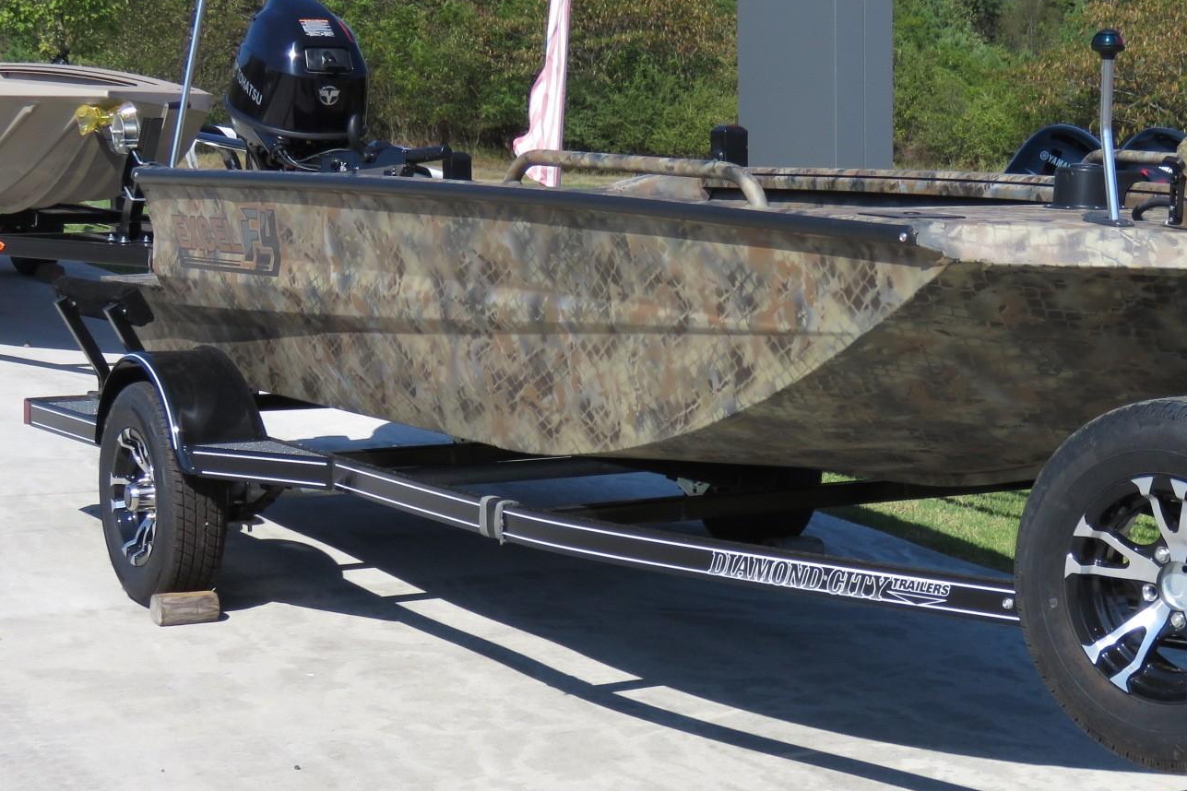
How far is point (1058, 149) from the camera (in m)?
6.242
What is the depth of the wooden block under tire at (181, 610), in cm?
557.4
